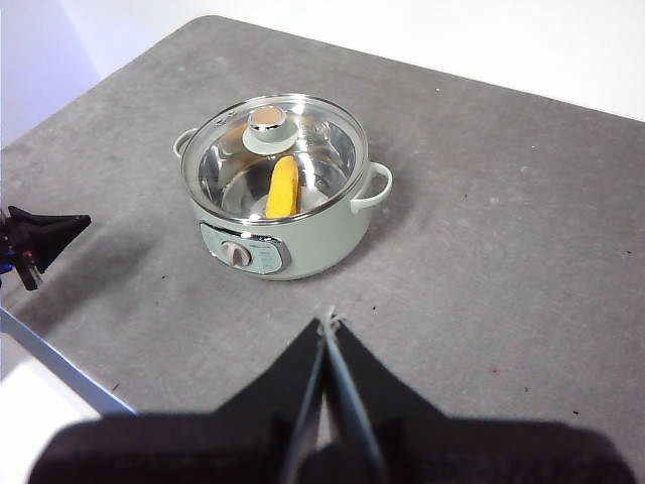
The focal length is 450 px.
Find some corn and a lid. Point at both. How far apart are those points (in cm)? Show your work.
Corn: pixel (282, 188), depth: about 61.5 cm
Lid: pixel (272, 151), depth: about 53.6 cm
Gap across the image: about 3.4 cm
Depth gap = 61.5 - 53.6 = 7.9 cm
Distance = sqrt(gap across the image^2 + depth gap^2) = sqrt(3.4^2 + 7.9^2) = 8.6 cm
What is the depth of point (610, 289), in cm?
56.7
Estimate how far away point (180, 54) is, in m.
0.981
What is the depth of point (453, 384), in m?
0.514
